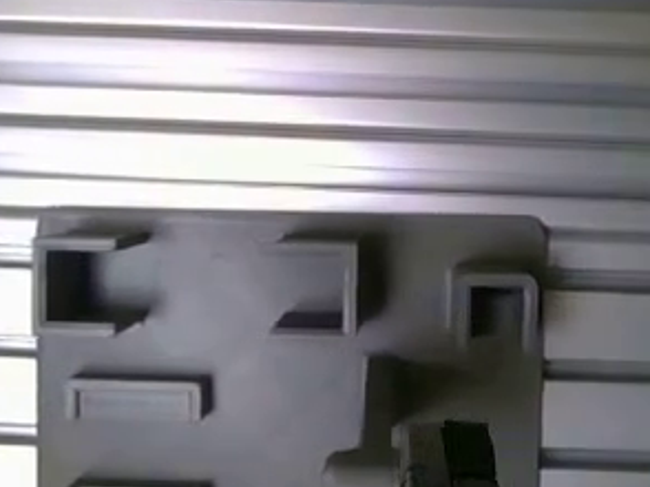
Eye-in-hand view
Can you measure the spot at (551, 408) to the tray at (242, 346)?

Around 0.136 metres.

Along the viewing direction, how far away is the tray at (242, 346)?

I'd say 0.375 metres.

What's the depth of the spot at (204, 260) in this frame?

0.374 metres, roughly.

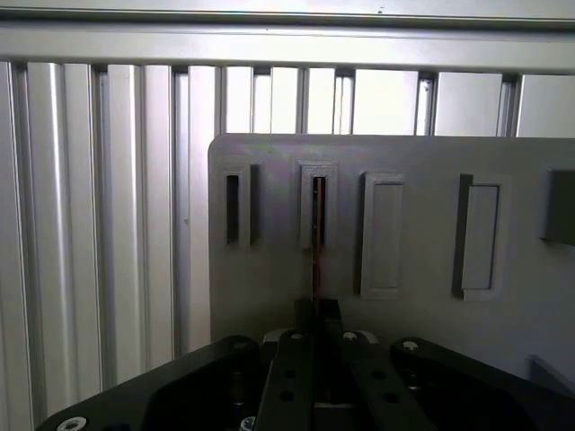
Can you measure the memory stick at (318, 235) to the spot at (142, 51)?

Around 0.121 metres.

Along the viewing direction, how far away is the memory stick at (318, 235)?

I'd say 0.154 metres.

What's the depth of the spot at (142, 51) in this frame?

0.168 metres, roughly.

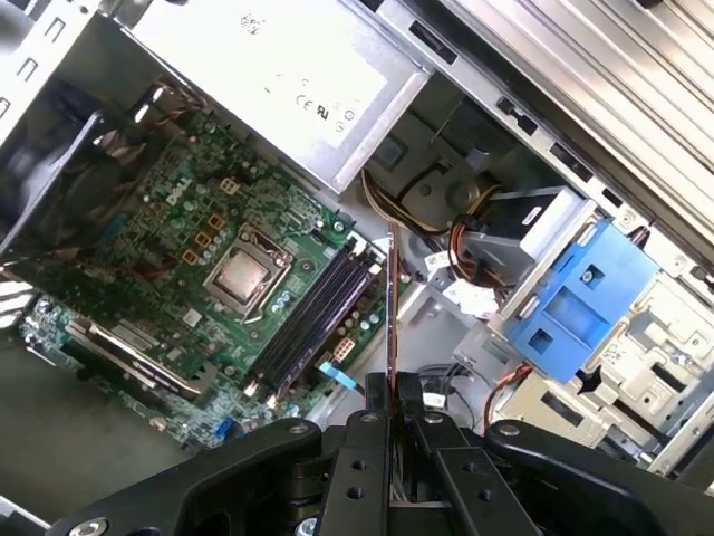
Can you measure the spot at (160, 105) to the long black sockets at (316, 319)?

Around 0.199 metres.

Along the viewing direction, how far away is the long black sockets at (316, 319)?

I'd say 0.374 metres.

What's the depth of the spot at (697, 466) in this frame?

0.246 metres, roughly.

